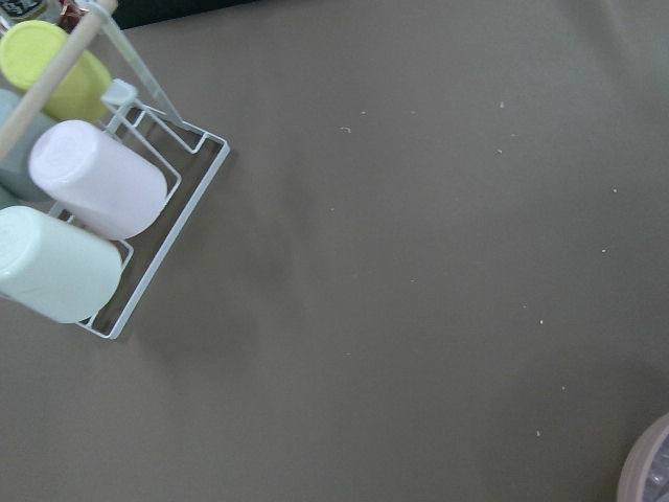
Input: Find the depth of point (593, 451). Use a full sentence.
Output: From where the picture was taken, point (593, 451) is about 417 mm away.
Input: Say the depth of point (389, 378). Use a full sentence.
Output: The estimated depth of point (389, 378) from the camera is 444 mm.
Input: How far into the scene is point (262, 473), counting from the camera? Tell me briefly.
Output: The range from the camera to point (262, 473) is 428 mm.
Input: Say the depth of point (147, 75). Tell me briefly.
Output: The image puts point (147, 75) at a depth of 441 mm.
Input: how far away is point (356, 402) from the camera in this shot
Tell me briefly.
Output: In camera coordinates, point (356, 402) has a depth of 440 mm.
